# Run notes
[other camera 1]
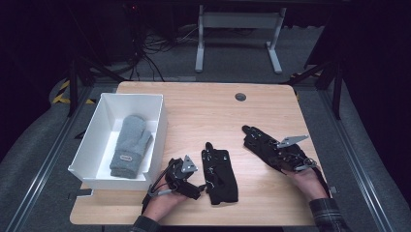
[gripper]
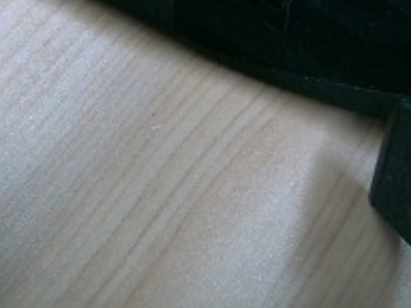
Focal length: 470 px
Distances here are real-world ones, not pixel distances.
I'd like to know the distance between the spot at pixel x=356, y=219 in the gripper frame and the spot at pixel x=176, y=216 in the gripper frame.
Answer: 3.7 centimetres
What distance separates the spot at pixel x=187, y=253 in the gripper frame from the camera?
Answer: 9.5 centimetres
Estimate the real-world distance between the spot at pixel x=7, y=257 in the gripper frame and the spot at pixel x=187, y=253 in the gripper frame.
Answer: 3.6 centimetres
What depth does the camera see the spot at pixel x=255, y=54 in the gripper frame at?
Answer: 10.6 centimetres
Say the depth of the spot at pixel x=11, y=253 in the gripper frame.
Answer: 8.8 centimetres
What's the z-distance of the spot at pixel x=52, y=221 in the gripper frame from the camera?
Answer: 9.1 centimetres
